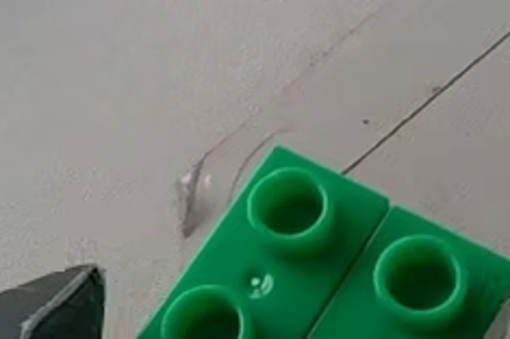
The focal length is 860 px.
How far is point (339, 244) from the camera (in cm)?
9.8
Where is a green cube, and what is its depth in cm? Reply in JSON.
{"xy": [235, 318], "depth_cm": 9.6}
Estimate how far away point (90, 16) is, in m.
0.170
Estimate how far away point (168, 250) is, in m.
0.142
